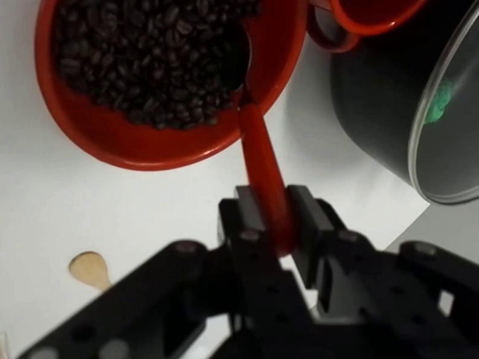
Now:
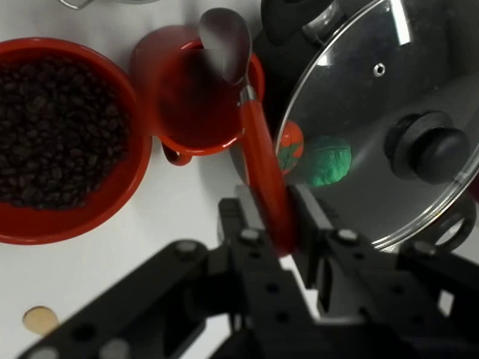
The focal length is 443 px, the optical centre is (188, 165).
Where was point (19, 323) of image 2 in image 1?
[64, 271]
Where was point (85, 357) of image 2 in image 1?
on the gripper
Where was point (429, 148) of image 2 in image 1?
out of view
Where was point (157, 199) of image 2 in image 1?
hidden
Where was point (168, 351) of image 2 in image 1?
on the gripper
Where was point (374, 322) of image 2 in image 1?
on the gripper
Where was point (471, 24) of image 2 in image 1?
out of view
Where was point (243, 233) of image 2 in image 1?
on the gripper
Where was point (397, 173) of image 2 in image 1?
out of view
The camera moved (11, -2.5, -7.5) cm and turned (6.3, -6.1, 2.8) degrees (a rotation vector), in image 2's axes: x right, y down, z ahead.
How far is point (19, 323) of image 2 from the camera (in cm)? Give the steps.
In image 1: (64, 271)
Lens distortion: small
Without the rotation = (64, 271) rotated by (-6.3, 6.1, -2.8) degrees = (117, 326)
Shift in x = 117 - 19 = 98 px
Pixels from centre = 117 - 188 = -71 px
Depth = (focal length * move right - pixels from centre * move ahead) / shift = (443 * 11 - (-71) * (-7.5)) / 98 = (4873 - 532.5) / 98 = 4340.5 / 98 = 44.3 cm
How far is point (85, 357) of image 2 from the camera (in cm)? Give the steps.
In image 1: it moves with the camera, so can't triangulate
Depth ~ 8.5 cm
